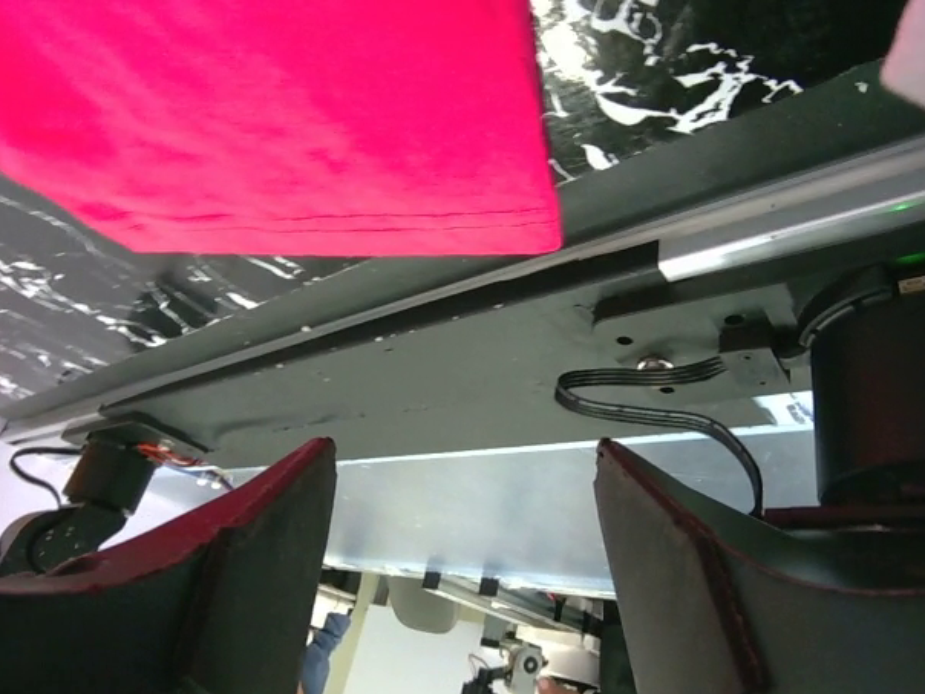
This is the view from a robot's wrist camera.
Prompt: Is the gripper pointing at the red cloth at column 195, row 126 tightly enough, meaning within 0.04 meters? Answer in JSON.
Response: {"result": false}

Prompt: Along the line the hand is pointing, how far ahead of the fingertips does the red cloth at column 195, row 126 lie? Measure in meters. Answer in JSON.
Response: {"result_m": 0.102}

